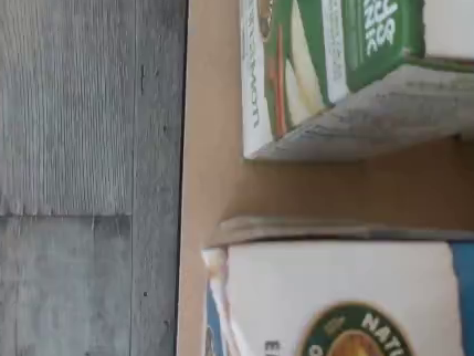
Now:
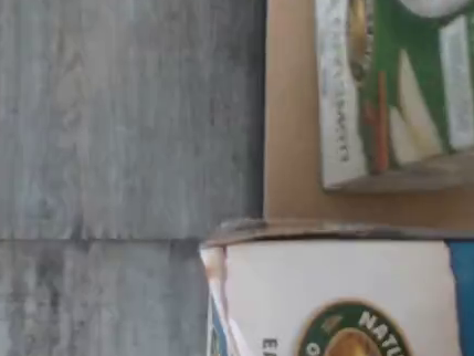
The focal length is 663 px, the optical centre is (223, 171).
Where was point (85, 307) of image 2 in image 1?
[2, 287]
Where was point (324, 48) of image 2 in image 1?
[243, 8]
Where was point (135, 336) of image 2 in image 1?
[56, 317]
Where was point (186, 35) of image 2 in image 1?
out of view
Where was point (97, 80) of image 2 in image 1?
[19, 45]
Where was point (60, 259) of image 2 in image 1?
out of view
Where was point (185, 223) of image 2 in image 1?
[111, 198]
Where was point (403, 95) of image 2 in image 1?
[294, 47]
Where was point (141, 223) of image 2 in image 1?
[65, 198]
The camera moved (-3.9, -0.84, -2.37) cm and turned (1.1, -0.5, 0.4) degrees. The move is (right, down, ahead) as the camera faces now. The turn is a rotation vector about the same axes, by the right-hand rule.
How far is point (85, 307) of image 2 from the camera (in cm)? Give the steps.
Match in image 1: (2, 287)
Lens distortion: small
Corrected for the turn = (2, 287) rotated by (-1.1, 0.5, -0.4) degrees = (8, 301)
Shift in x = 8 - 85 = -77 px
Pixels from centre = 8 - 223 = -215 px
Depth = (focal length * move right - pixels from centre * move ahead) / shift = (663 * (-3.9) - (-215) * (-2.37)) / (-77) = (-2585.7 - 509.55) / (-77) = -3095.25 / (-77) = 40.2 cm
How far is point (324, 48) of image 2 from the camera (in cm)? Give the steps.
Match in image 1: (243, 8)
Lens distortion: small
Corrected for the turn = (243, 8) rotated by (-1.1, 0.5, -0.4) degrees = (248, 21)
Shift in x = 248 - 324 = -76 px
Pixels from centre = 248 - 223 = 25 px
Depth = (focal length * move right - pixels from centre * move ahead) / shift = (663 * (-3.9) - 25 * (-2.37)) / (-76) = (-2585.7 - (-59.25)) / (-76) = -2526.45 / (-76) = 33.2 cm
